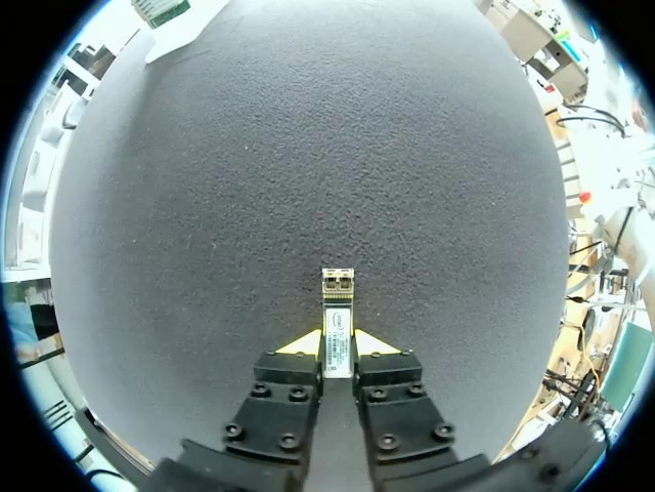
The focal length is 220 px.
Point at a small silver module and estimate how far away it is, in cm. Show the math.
Pixel: (338, 279)
Edges: (323, 323), (352, 323)
Size in the image = 352 - 323 = 29 px
Physical size ~ 1.4 cm
Depth = focal length * physical size / size in the image = 220 * 1.4 / 29 = 10.6 cm
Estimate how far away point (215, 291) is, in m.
0.098
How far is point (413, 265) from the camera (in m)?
0.103
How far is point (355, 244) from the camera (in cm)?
10.2
